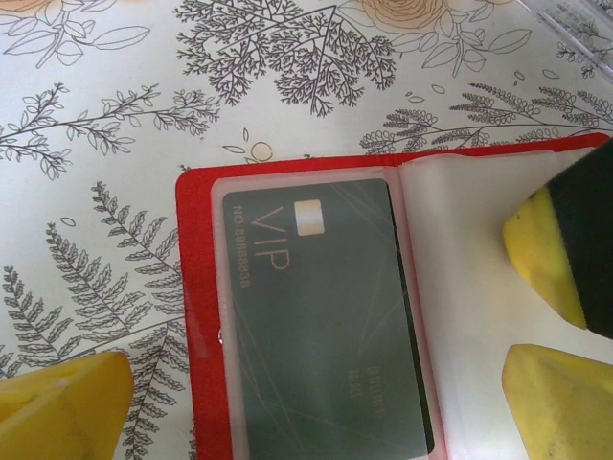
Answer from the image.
> In a straight line, how far is the grey VIP card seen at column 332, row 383 from the fingertips? Answer in millimeters. Answer in JSON.
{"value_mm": 21}
